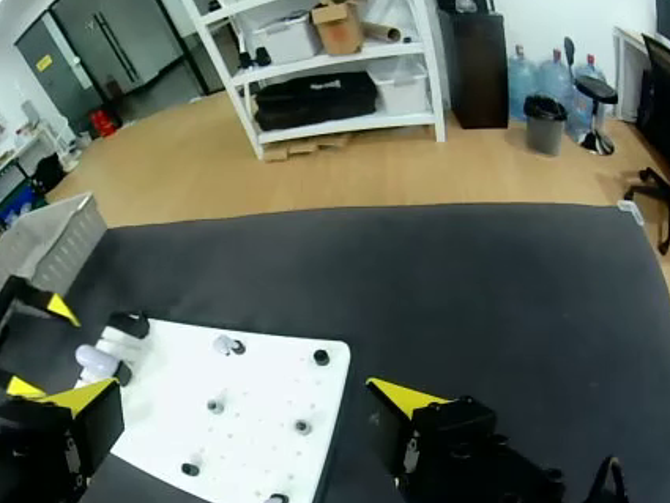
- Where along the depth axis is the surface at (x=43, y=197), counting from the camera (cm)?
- 269.8 cm
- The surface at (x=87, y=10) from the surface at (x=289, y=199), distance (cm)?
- 394.1 cm
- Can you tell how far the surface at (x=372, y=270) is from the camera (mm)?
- 337 mm
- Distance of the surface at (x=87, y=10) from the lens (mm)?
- 2484 mm
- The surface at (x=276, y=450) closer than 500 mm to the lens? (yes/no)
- yes
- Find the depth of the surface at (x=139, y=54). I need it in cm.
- 317.5 cm
